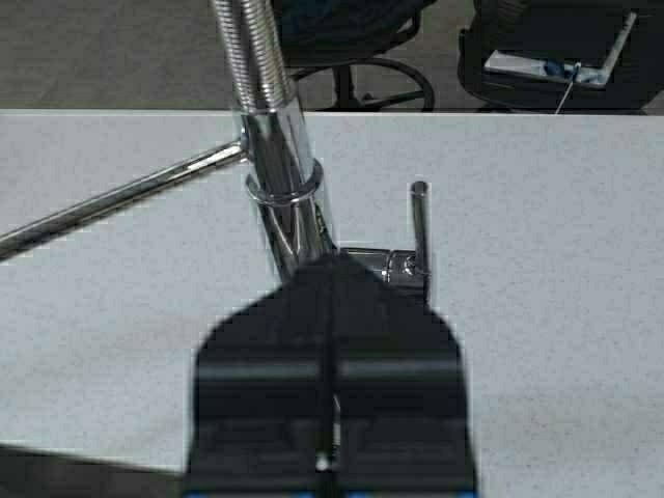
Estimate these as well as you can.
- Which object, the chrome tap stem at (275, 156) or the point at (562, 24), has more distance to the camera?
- The point at (562, 24) is the more distant one.
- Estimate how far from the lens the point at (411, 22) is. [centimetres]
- Approximately 174.5 centimetres.
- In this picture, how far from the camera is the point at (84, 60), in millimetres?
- 2577 millimetres.
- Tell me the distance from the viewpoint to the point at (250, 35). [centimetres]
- Roughly 26.8 centimetres from the viewpoint.
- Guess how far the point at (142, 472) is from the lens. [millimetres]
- The camera is 493 millimetres from the point at (142, 472).
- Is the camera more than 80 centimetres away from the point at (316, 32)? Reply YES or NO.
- YES
